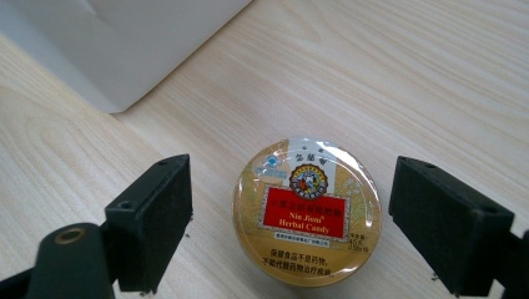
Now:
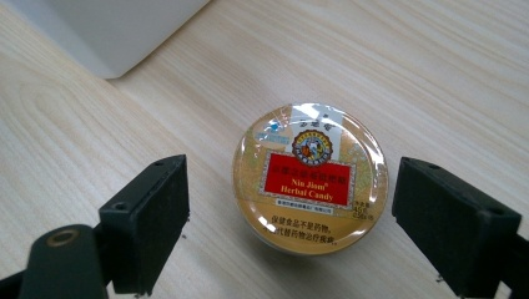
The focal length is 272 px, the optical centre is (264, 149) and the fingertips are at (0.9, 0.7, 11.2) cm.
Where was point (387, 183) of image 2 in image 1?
[380, 214]
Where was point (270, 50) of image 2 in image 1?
[267, 84]
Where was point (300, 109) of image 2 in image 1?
[296, 143]
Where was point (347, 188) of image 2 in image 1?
[342, 221]
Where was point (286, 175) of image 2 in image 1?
[284, 208]
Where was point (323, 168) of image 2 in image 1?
[319, 202]
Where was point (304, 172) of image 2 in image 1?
[301, 205]
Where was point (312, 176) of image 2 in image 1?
[309, 209]
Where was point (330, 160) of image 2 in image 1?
[325, 193]
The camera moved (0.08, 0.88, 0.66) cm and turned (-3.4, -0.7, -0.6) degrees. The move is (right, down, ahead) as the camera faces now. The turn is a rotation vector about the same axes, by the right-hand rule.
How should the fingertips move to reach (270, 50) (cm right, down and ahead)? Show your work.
Same point in image 1: (267, 84)
Lens distortion: small
With the camera's turn undone = (267, 84) rotated by (3.4, 0.7, 0.6) degrees = (271, 67)
Shift in y = 67 - 50 = 17 px
Pixels from centre = 67 - 149 = -82 px
Depth = (focal length × move down - pixels from centre × move ahead) / shift = (272 × 0.88 - (-82) × 0.66) / 17 = (239.36 - (-54.12)) / 17 = 293.48 / 17 = 17.3 cm
Right of the camera = (x - centre x) × depth / focal length = (270 - 264) × 17.3 / 272 = 0.4 cm
Down from the camera = (y - centre y) × depth / focal length = (50 - 149) × 17.3 / 272 = -6.3 cm
Offset = (right, down, depth) - fingertips = (0.4, -6.3, 17.3) - (0.9, 0.7, 11.2) = (-0.5, -7.0, 6.1) cm
Between the fingers? no
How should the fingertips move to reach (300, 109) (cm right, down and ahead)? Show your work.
Same point in image 1: (296, 143)
Lens distortion: small, but there's too little parallax to triangulate reliably
Estimated depth ≈ 13.0 cm
Right of the camera = (x - centre x) × depth / focal length = (300 - 264) × 13.0 / 272 = 1.7 cm
Down from the camera = (y - centre y) × depth / focal length = (109 - 149) × 13.0 / 272 = -1.9 cm
Offset = (right, down, depth) - fingertips = (1.7, -1.9, 13.0) - (0.9, 0.7, 11.2) = (0.8, -2.6, 1.8) cm
Between the fingers? no
